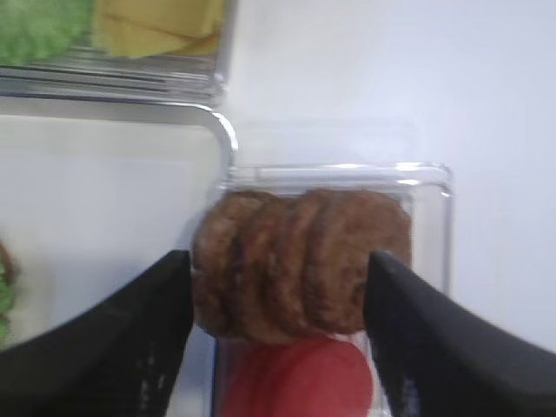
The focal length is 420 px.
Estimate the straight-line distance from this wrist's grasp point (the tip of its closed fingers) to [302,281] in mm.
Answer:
110

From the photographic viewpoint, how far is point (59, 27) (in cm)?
25.7

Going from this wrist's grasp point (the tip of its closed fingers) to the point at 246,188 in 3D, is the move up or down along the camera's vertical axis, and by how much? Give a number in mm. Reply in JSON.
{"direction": "up", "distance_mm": 29}

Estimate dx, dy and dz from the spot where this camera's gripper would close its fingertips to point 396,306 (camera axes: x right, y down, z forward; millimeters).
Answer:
(27, 0, -26)

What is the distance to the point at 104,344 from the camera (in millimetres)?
69

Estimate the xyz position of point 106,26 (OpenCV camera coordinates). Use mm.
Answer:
(-105, -102, 258)

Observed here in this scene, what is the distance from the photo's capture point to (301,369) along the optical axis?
0.822ft

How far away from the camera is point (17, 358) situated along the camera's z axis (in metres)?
0.064

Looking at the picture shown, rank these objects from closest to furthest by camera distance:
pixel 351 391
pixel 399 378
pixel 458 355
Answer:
pixel 458 355 < pixel 399 378 < pixel 351 391

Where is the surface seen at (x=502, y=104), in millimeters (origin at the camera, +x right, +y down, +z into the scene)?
(154, -63, 297)

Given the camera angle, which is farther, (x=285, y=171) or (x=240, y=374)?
(x=285, y=171)

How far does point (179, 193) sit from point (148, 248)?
0.043 metres

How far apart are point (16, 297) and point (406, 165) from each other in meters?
0.283

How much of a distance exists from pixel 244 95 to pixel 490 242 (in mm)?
200

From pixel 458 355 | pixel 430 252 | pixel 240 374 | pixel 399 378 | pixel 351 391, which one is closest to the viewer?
pixel 458 355

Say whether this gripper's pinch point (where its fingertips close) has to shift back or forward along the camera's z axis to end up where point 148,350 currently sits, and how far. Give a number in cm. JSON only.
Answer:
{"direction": "back", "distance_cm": 3.4}

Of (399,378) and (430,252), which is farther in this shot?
(430,252)

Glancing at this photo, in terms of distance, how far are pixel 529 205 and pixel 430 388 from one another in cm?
26.7

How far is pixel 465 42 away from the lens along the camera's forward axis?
296 mm

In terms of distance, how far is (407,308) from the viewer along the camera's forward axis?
90 mm

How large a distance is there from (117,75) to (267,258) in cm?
14.3

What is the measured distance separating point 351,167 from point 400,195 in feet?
0.127

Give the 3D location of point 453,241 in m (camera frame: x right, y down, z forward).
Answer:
(0.121, 0.032, 0.298)

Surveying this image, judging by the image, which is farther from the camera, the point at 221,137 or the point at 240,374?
the point at 221,137

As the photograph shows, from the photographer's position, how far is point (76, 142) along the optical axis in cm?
29.1

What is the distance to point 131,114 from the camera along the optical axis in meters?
0.282

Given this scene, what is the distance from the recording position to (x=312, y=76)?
295 mm
